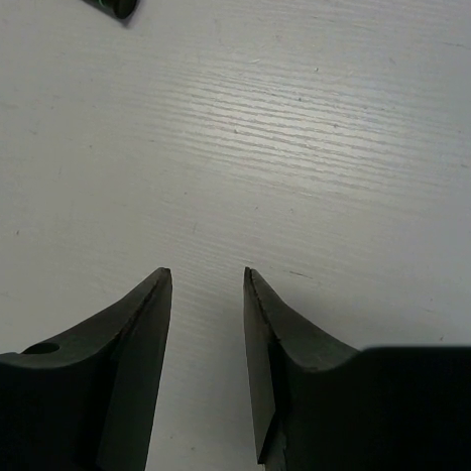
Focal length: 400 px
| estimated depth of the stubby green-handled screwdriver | 215 mm |
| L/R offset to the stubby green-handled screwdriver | 49 mm left |
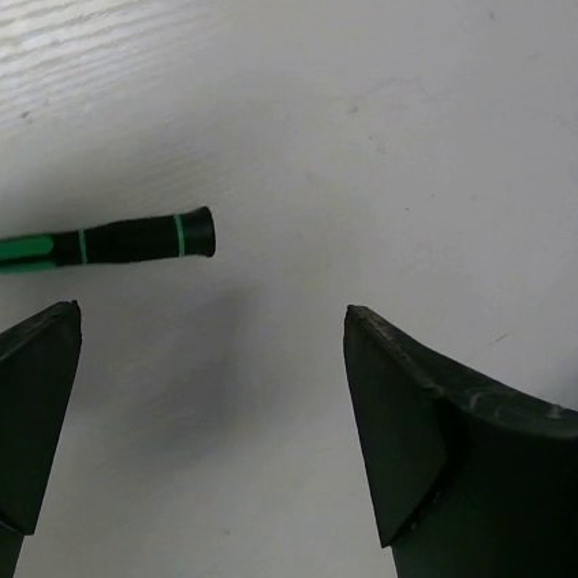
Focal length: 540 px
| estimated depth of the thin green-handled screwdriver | 199 mm |
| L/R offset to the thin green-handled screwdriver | 15 mm left |
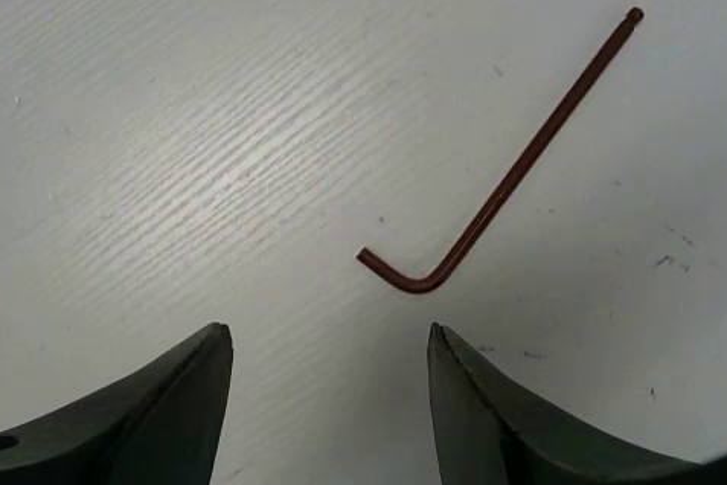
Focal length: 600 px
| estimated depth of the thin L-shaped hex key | 243 mm |
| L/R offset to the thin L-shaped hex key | 26 mm right |
